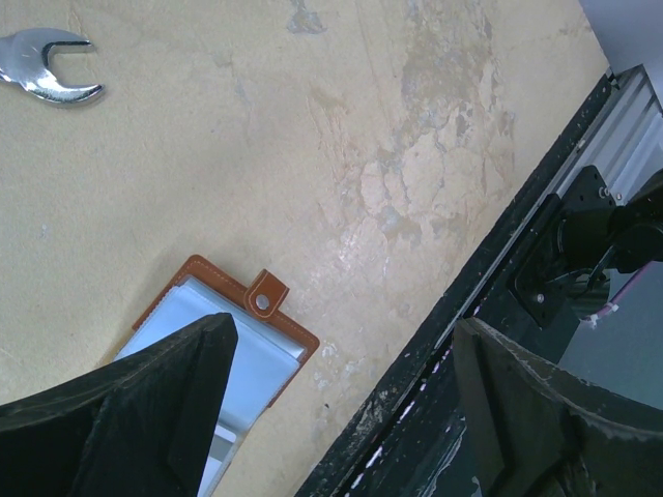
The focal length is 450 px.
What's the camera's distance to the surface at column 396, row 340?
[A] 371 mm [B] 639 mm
A
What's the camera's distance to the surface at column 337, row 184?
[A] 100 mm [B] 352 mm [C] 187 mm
B
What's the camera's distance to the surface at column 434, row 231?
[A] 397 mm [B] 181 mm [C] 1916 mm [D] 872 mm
A
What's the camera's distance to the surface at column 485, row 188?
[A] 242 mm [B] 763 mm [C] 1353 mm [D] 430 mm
D
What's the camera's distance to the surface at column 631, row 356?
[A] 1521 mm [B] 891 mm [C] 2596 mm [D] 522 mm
D
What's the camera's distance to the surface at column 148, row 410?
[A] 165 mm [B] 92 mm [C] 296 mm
B
